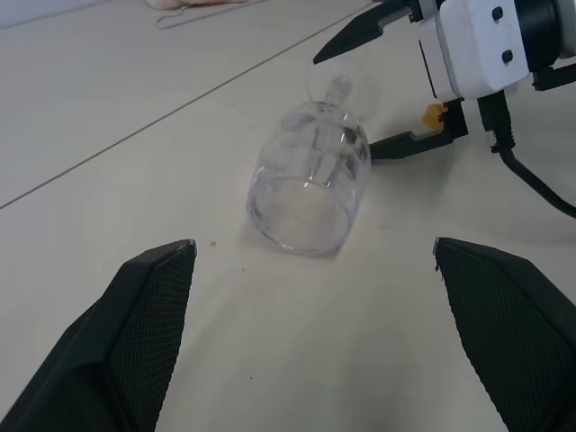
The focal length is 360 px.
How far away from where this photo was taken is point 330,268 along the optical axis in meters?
0.22

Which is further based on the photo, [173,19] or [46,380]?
[173,19]

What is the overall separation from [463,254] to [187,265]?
0.07 metres

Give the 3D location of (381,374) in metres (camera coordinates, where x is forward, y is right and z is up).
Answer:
(0.176, 0.047, -0.078)

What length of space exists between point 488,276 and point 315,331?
0.13 m

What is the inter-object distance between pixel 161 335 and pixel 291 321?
0.424 feet

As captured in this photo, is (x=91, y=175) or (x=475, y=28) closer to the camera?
(x=475, y=28)

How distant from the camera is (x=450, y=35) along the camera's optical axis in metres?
0.16

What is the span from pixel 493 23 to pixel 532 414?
0.16m

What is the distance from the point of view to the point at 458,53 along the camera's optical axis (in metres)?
0.16

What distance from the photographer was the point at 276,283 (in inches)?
8.36

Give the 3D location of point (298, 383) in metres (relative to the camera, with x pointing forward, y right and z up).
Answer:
(0.174, 0.006, -0.081)

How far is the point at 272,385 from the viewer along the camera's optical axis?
17.3 cm

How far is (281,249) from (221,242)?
0.04 m

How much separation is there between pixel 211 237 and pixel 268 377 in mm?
97

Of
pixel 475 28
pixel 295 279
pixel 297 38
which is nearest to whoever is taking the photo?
pixel 475 28

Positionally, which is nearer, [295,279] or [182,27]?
[295,279]

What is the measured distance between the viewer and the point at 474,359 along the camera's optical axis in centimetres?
8.3

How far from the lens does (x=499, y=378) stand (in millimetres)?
74

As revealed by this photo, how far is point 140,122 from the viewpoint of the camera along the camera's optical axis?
32.8cm

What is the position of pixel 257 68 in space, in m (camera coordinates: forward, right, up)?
(0.412, -0.034, 0.174)

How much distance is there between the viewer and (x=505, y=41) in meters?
0.16

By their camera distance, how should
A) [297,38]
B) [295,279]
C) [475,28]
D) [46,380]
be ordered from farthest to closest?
[297,38], [295,279], [475,28], [46,380]
